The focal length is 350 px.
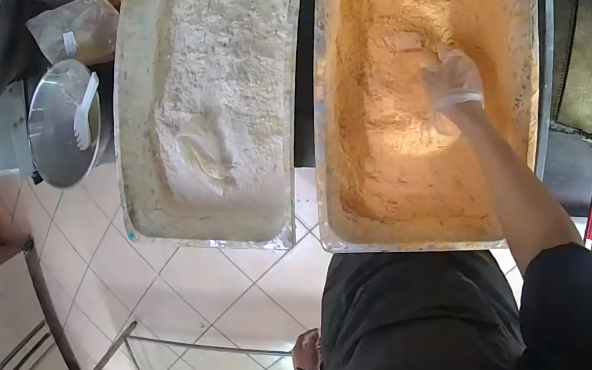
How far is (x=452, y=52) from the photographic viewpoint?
45.0cm

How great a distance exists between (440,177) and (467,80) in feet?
0.653

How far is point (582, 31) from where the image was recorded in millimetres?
489

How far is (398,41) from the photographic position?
53.2 centimetres

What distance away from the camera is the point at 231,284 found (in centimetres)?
165.4

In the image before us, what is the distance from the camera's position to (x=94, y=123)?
2.112 feet

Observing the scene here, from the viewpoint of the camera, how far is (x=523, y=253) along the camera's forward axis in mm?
347

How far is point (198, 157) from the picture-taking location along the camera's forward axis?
59.8cm

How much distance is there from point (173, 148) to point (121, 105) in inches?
5.46

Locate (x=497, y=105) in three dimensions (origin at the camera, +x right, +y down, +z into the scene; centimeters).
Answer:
(33.3, -14.9, 52.2)

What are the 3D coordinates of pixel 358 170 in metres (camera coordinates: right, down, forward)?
(0.107, -0.025, 0.603)

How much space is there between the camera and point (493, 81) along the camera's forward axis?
1.710 ft

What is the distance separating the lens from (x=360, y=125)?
22.97 inches

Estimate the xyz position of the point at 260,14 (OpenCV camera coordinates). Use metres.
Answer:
(-0.077, -0.302, 0.575)

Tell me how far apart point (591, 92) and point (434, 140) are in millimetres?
389
